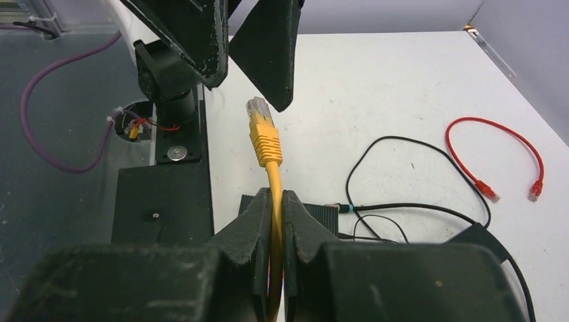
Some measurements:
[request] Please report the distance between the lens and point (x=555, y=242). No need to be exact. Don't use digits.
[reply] four hundred fifty-five millimetres
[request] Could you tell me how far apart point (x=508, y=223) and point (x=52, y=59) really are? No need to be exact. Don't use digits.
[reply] eight hundred seventy-five millimetres
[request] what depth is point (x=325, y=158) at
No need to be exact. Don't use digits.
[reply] four hundred ninety-eight millimetres
